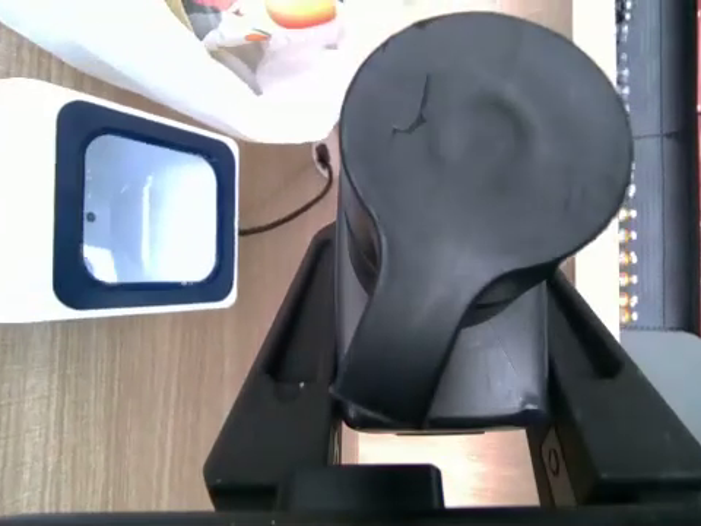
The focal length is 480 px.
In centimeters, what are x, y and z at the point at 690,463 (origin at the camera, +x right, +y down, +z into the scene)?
(4.9, 2.9, 6.5)

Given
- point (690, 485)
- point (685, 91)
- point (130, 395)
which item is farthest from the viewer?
point (685, 91)

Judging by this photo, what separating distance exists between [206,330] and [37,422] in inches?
4.59

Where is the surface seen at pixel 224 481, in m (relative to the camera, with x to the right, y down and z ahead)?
(-0.018, 0.031, 0.068)

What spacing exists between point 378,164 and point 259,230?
0.330 metres

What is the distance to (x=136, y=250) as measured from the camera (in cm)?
22.3

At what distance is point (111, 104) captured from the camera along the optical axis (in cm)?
20.3

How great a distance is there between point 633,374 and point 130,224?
0.694 ft

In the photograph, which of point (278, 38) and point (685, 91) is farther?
point (685, 91)

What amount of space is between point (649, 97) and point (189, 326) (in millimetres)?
1993

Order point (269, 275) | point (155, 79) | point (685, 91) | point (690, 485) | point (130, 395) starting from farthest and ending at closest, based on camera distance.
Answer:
point (685, 91)
point (269, 275)
point (130, 395)
point (155, 79)
point (690, 485)

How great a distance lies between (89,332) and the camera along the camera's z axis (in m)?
0.260

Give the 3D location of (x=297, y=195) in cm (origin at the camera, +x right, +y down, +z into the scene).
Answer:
(-4.9, -6.2, 43.0)

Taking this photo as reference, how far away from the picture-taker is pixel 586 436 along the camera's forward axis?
0.071m

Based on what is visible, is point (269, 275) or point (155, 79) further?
point (269, 275)

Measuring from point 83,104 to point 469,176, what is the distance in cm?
18.8

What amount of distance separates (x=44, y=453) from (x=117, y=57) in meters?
0.193

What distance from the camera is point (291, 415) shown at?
7.7 centimetres

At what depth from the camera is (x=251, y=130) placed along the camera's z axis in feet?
0.889

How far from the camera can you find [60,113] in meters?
0.186

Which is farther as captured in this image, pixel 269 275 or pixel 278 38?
pixel 269 275

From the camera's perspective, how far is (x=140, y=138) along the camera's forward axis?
0.216 m

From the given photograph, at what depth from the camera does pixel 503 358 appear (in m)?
0.077
